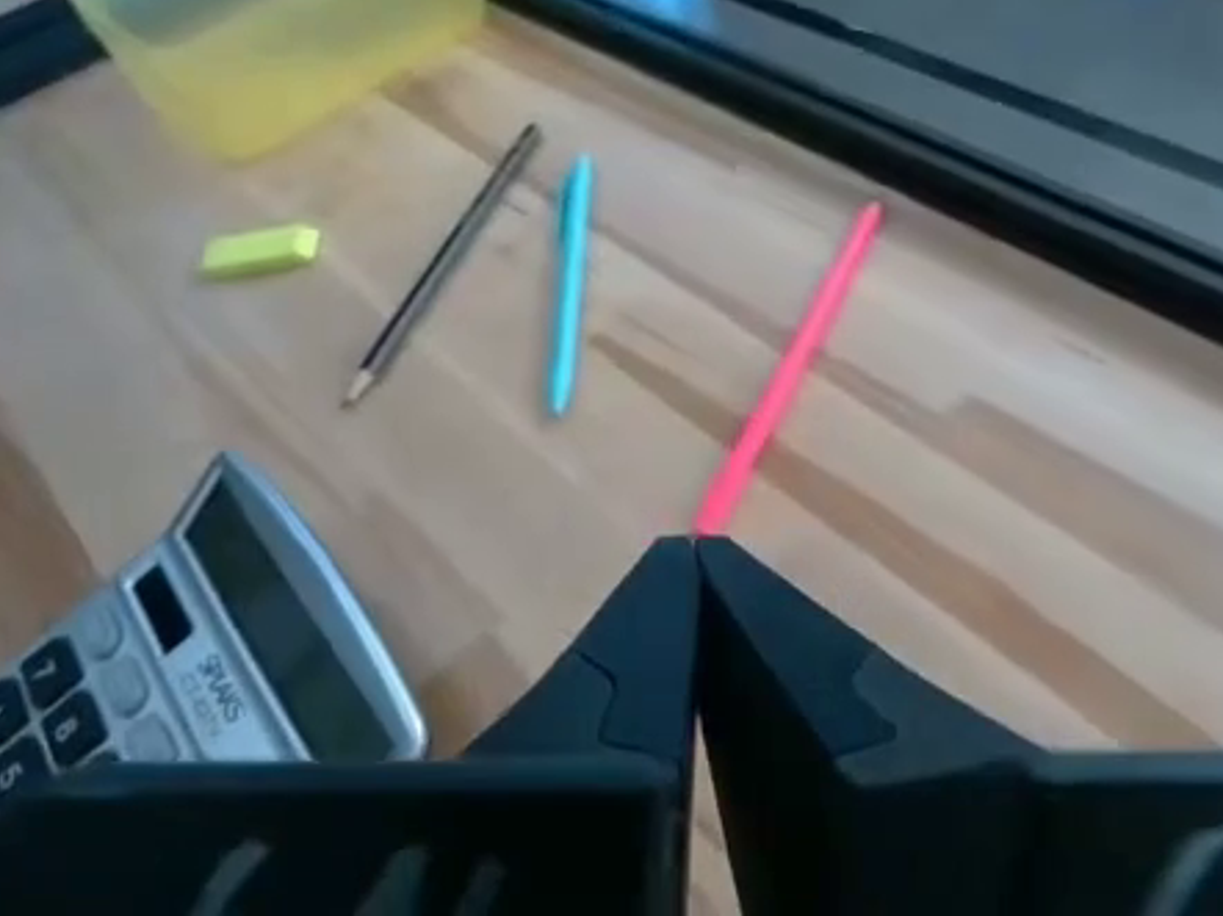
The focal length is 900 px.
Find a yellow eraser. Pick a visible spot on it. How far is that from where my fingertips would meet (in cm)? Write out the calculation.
Where the fingertips would meet: at (701, 571), depth ≈ 10.9 cm
Yellow eraser: at (255, 253), depth ≈ 38.5 cm
Ahead = object depth − fingertip depth = 38.5 − 10.9 = 27.6 cm
Right of the fingertips ≈ -16.5 cm
Down from the fingertips ≈ -9.0 cm
Total distance = √(ahead² + right² + down²) = √(27.6² + (-16.5)² + (-9.0)²) = 33.4 cm
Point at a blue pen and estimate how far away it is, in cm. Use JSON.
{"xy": [576, 195], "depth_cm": 38.3}
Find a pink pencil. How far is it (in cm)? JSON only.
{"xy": [729, 482], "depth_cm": 28.4}
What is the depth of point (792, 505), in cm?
27.8
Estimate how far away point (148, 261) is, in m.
0.403
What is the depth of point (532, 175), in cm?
40.6
